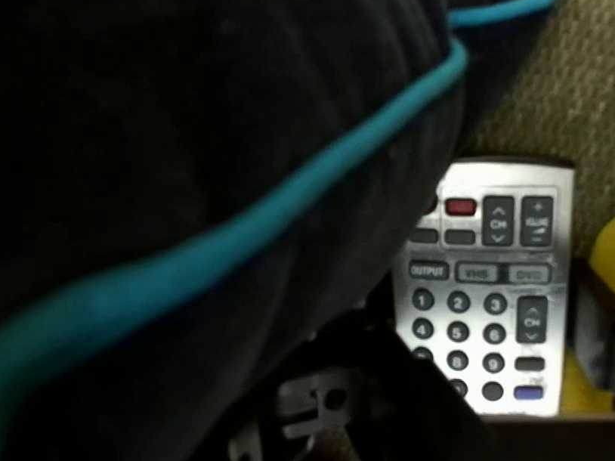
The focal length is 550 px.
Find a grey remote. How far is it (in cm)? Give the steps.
Position in the image: (482, 263)
Opposite edges: (394, 282), (567, 289)
Span in pixels = √((567 - 394)² + (289 - 282)²) = 173 px
Real span ≈ 4.9 cm
Depth = focal length × real span / span in pixels = 550 × 4.9 / 173 = 15.6 cm
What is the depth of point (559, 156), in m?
0.155
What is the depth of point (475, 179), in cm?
15.1
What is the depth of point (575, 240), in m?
0.160
